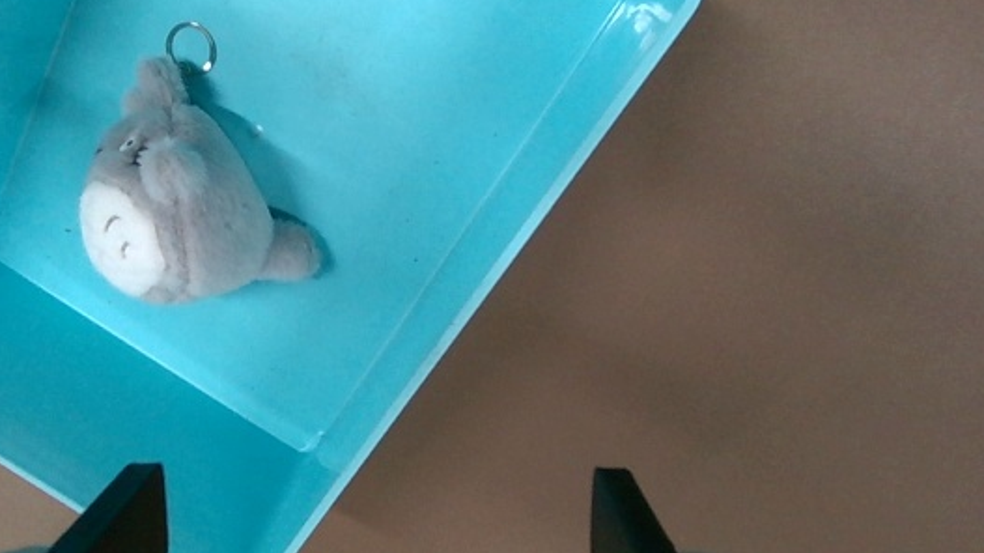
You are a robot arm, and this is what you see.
Q1. Identify whether the plush toy is left or right of the gripper in the image.
(1) left
(2) right
A1. 1

Q2. How much lateral travel brings the tool tip in line with the blue container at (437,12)?
A2. right 1.6 cm

Q3. Give the along-axis distance from the fingertip plane to the plush toy.
(1) 6.9 cm
(2) 13.7 cm
A3. 2

